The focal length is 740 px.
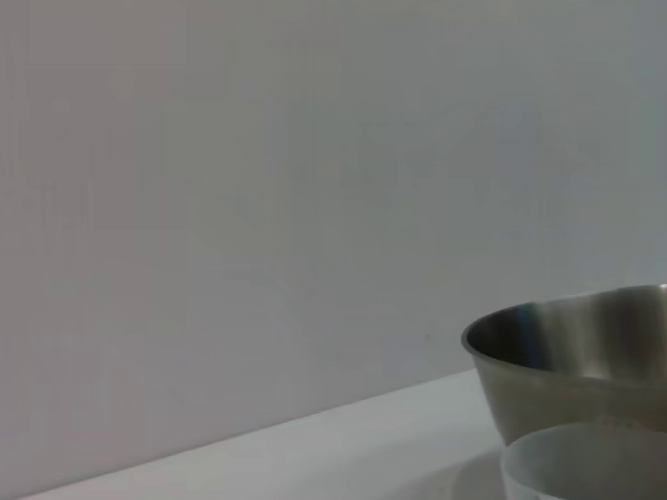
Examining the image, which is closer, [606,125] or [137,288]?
[137,288]

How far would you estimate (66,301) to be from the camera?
482 millimetres

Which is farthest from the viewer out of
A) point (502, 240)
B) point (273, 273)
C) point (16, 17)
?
point (502, 240)

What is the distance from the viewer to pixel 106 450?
1.654 feet

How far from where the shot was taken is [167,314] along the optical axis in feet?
1.692

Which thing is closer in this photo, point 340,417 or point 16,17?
point 16,17

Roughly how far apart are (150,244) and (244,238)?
68 millimetres

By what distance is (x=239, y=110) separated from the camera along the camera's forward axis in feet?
1.735

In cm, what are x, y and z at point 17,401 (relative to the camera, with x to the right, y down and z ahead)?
(-19.8, 9.5, 47.3)

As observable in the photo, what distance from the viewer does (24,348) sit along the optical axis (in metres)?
0.472

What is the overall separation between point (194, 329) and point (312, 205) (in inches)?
5.05

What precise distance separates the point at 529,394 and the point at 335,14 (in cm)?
35.8

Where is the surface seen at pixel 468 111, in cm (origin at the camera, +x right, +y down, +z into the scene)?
(11.6, -11.9, 63.5)

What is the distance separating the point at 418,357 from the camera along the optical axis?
626 millimetres

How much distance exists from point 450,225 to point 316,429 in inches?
8.19

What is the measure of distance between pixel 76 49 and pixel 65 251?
0.424 feet

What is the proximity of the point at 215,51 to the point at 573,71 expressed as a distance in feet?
1.162

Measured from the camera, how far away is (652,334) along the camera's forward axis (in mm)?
448

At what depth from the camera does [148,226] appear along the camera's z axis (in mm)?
503

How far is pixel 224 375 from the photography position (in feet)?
1.776

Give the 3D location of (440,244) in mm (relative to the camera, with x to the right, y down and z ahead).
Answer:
(91, -5, 630)

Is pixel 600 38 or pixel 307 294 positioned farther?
pixel 600 38

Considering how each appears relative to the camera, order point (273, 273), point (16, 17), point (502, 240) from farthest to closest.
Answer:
point (502, 240) > point (273, 273) > point (16, 17)
